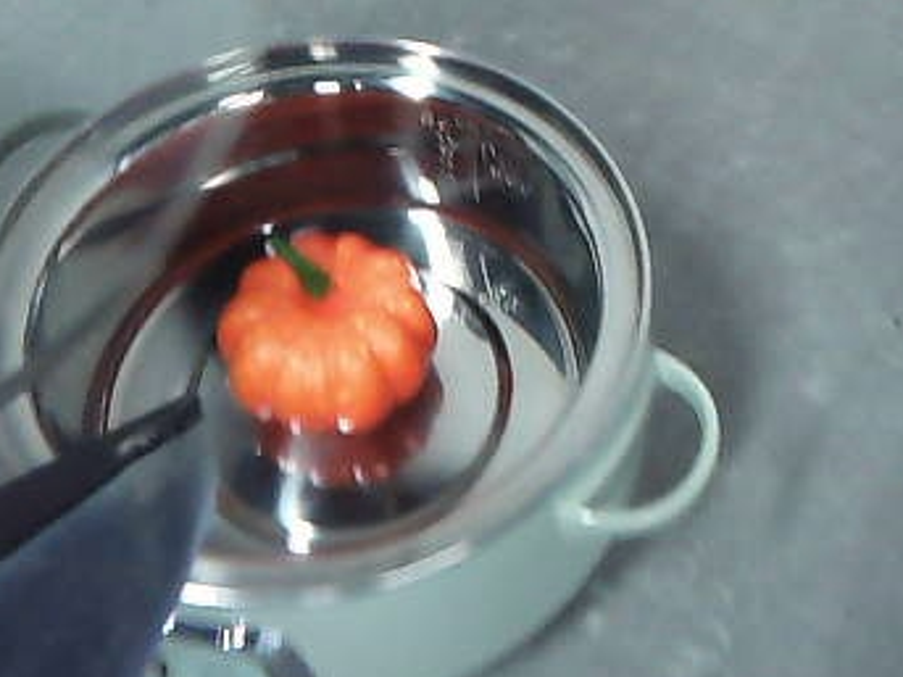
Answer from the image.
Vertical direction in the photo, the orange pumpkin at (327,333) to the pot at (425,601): down.
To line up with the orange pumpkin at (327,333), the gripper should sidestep left.
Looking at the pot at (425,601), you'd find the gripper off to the right in this shot.
